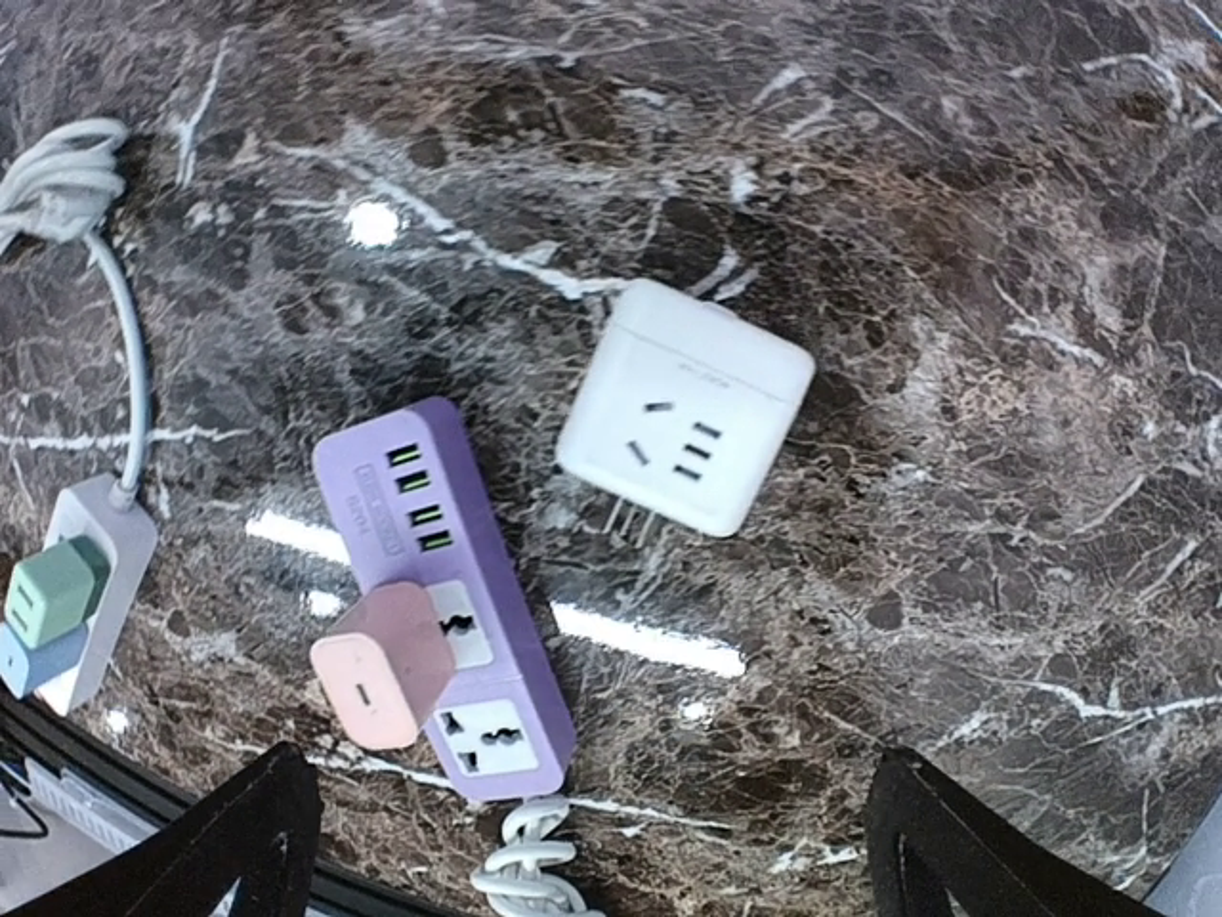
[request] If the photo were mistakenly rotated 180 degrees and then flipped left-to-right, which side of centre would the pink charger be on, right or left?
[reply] Left.
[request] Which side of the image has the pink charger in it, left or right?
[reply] Left.
